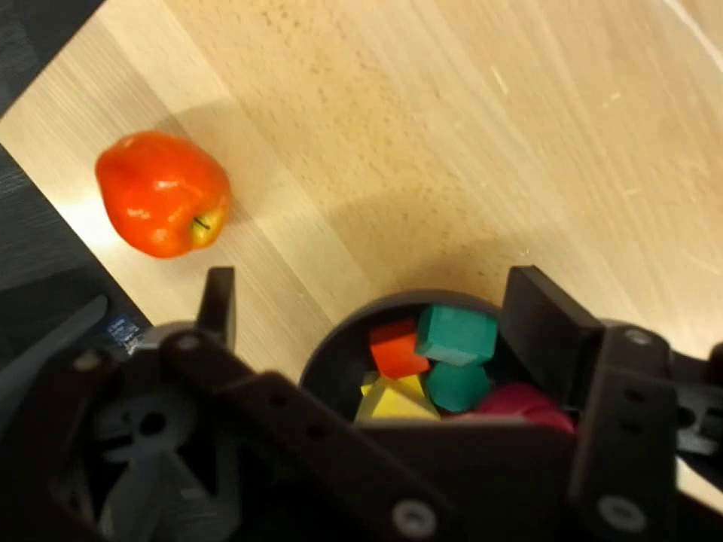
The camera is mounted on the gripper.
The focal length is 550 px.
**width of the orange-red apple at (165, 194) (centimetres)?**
7.6 cm

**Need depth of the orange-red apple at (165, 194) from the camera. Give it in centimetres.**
32.5 cm

